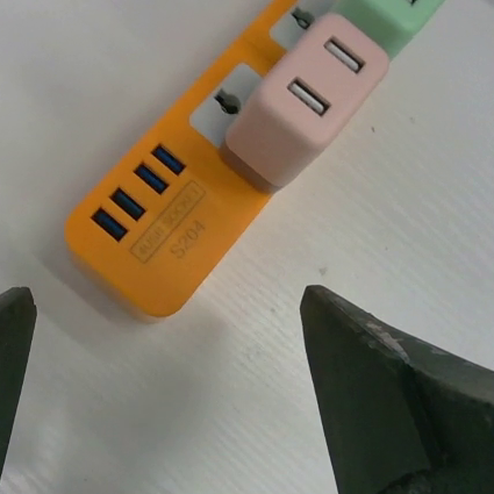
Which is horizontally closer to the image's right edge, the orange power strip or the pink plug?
The pink plug.

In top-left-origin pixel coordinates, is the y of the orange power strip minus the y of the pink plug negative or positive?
Positive.

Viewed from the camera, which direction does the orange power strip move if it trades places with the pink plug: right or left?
Right.

